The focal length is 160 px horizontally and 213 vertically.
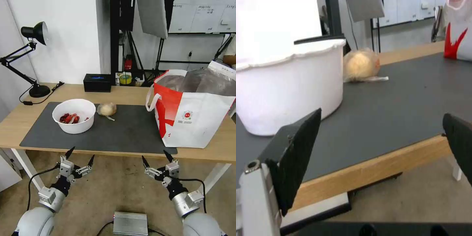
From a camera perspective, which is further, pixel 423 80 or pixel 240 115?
pixel 423 80

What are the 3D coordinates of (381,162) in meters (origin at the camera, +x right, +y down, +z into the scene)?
(0.034, 0.041, 0.194)

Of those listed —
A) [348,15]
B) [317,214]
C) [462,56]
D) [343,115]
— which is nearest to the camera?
[343,115]

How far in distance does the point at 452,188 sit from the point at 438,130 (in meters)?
1.17

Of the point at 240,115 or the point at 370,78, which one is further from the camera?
the point at 370,78

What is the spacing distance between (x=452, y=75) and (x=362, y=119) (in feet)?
0.86

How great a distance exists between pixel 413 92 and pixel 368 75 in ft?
0.45

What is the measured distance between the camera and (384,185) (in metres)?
1.25

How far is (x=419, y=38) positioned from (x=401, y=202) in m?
2.90

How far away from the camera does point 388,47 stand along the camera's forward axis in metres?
3.15

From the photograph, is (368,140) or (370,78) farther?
(370,78)

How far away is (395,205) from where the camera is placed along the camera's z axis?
3.627ft

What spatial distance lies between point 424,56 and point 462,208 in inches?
35.14

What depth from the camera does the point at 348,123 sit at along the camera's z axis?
0.27 meters

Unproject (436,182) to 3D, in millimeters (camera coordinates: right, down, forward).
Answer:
(648, 376, 1195)

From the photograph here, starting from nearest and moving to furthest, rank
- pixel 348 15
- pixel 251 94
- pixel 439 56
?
1. pixel 251 94
2. pixel 439 56
3. pixel 348 15

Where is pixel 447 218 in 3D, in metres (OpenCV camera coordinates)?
(0.599, 0.485, 0.971)

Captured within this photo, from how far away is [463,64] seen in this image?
43.3 centimetres

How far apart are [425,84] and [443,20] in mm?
2167

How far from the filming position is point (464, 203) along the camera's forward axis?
3.373ft

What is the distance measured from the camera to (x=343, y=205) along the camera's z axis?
43.77 inches

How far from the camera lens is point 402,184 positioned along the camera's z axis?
124.0 centimetres

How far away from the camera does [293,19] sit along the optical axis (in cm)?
73.9
